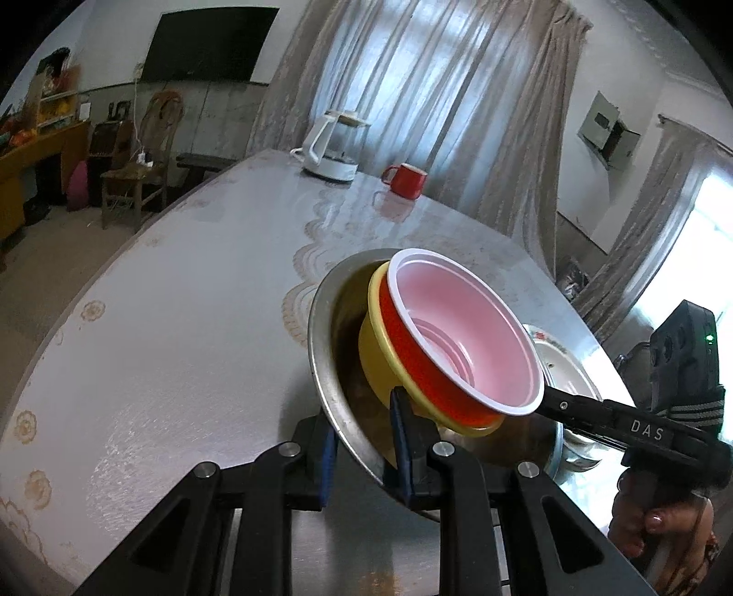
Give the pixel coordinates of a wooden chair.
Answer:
(133, 179)

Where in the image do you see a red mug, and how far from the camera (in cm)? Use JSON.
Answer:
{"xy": [407, 180], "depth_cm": 69.7}

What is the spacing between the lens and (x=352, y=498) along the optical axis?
15.1 centimetres

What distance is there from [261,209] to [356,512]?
40.2cm

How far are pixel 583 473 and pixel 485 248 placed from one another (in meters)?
0.589

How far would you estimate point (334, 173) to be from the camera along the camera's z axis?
587 mm

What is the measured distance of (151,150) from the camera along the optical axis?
1343mm

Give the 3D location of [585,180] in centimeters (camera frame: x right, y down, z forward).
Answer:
(207.3, -131.1, 177.8)

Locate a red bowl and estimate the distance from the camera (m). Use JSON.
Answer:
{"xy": [434, 376], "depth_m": 0.108}

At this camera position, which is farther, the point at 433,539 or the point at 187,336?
the point at 187,336

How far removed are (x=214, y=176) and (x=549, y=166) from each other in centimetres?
212.6

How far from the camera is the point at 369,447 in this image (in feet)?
0.297

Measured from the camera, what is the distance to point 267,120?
141.9 centimetres

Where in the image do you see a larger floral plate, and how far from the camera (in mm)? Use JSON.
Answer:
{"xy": [558, 361], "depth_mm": 315}

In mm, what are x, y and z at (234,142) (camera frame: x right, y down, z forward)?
(-921, -1261, 1548)

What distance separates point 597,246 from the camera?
2106 millimetres

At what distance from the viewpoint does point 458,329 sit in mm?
191

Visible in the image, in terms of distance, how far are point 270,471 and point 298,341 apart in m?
0.168

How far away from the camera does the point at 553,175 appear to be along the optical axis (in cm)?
150.7

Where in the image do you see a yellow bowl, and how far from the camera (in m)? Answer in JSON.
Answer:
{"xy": [371, 361], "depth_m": 0.125}

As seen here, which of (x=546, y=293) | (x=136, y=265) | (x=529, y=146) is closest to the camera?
(x=136, y=265)

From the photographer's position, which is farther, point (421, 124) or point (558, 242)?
point (558, 242)

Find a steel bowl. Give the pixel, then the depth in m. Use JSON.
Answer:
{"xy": [325, 358], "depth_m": 0.108}
